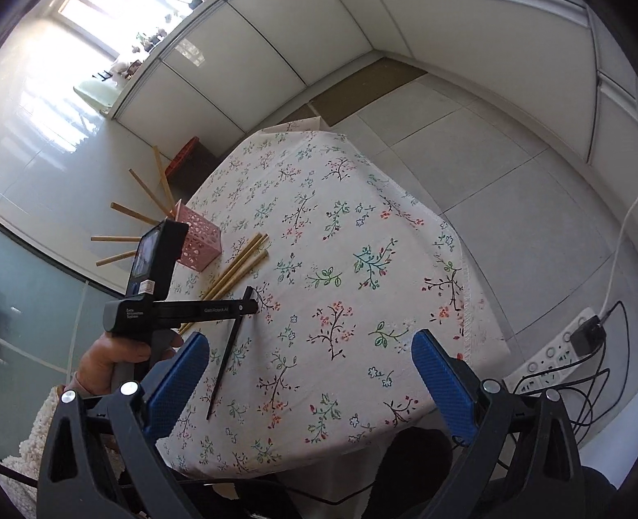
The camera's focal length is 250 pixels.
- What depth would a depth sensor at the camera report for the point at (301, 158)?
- Roughly 0.405 meters
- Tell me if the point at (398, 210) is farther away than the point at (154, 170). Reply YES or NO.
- NO
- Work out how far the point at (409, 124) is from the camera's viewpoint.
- Roughly 0.671 meters
